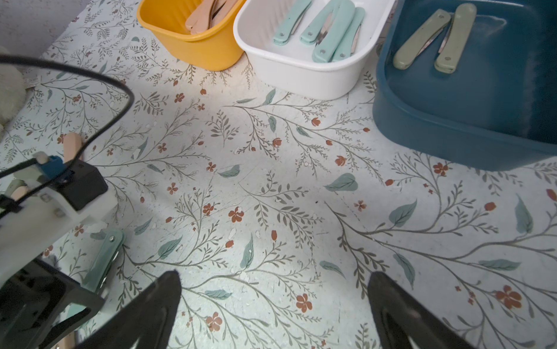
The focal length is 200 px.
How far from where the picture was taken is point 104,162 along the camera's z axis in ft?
0.93

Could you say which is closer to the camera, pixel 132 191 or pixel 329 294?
pixel 329 294

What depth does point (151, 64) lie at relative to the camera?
1.111 ft

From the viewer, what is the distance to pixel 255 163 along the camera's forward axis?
24.4 centimetres

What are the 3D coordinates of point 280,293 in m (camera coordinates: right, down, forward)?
(0.002, 0.107, 0.194)

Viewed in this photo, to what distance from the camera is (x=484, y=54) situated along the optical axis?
23.7cm

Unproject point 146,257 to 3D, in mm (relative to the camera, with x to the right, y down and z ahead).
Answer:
(-152, 89, 227)

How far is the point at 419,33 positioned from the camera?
24.9 cm

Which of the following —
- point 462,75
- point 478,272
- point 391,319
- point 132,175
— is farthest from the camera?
point 132,175

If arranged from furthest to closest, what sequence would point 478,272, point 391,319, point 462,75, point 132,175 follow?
point 132,175 → point 462,75 → point 478,272 → point 391,319

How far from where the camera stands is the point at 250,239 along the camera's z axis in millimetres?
215

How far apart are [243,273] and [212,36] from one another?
0.862 feet

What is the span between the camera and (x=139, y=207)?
0.25 metres

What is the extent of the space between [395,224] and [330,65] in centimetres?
15.6

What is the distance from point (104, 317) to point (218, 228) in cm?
14.9

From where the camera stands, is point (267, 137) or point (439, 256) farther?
point (267, 137)

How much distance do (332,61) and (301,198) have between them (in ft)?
0.58

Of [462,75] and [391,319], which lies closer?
[391,319]

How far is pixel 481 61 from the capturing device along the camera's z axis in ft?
0.77

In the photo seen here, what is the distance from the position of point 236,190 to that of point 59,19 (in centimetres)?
63.8

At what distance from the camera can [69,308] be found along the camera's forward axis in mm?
200

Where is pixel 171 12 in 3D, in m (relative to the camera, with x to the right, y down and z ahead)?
(-0.180, -0.251, 0.322)
